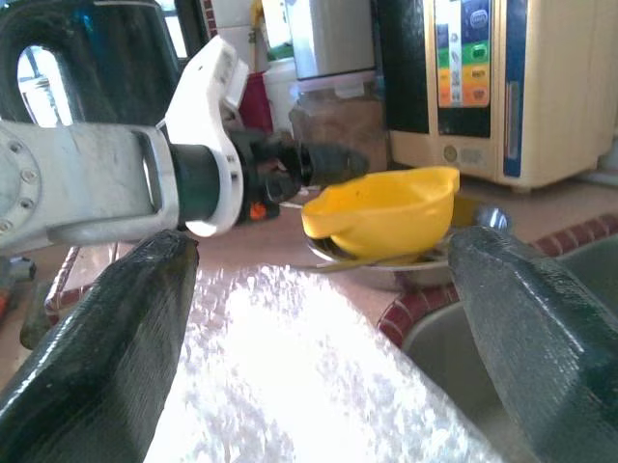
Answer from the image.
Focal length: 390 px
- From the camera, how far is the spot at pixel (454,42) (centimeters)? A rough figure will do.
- It's about 40 centimeters away.
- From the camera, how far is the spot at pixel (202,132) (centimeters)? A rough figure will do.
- It's about 23 centimeters away.
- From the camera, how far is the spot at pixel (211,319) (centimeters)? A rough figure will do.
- It's about 20 centimeters away.
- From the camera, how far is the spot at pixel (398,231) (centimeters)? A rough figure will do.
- It's about 28 centimeters away.
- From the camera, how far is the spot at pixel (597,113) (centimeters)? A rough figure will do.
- It's about 38 centimeters away.
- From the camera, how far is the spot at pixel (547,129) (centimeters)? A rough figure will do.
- It's about 36 centimeters away.
